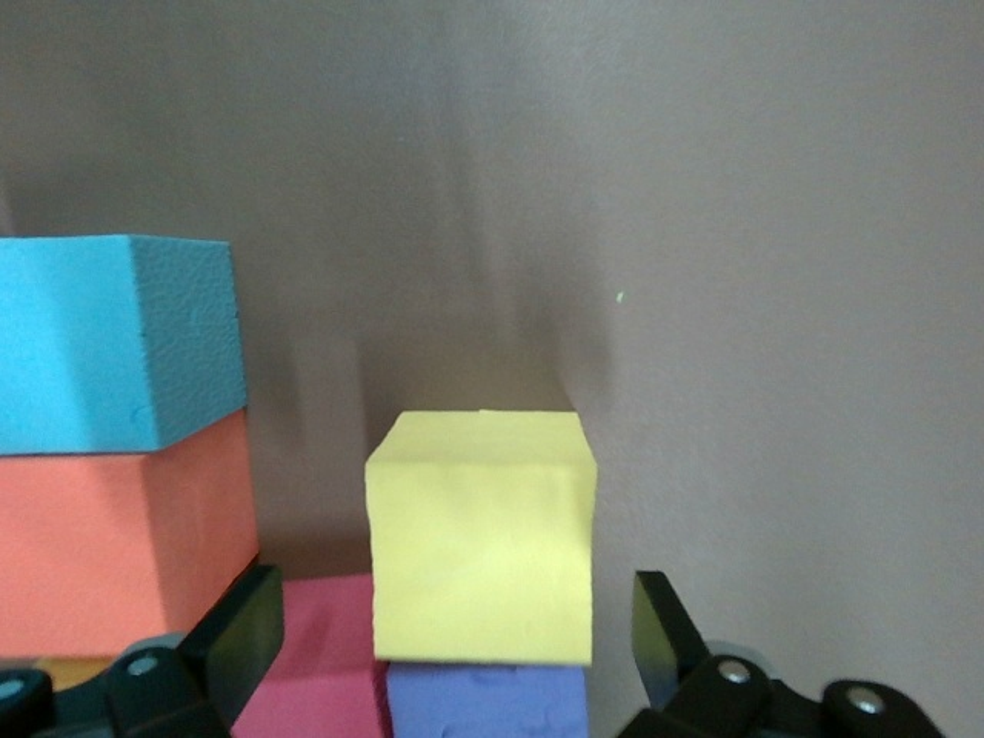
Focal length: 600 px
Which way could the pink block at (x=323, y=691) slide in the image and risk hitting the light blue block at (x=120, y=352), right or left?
left
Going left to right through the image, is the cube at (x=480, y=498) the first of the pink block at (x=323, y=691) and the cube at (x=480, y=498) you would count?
no
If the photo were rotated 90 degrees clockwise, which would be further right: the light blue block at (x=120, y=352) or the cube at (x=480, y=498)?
the light blue block
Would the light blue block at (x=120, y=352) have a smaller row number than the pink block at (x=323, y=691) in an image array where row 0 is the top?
yes
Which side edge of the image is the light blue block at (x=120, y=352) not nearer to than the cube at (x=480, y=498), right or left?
right
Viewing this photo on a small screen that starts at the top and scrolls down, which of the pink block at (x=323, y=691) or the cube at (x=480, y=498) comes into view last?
the pink block
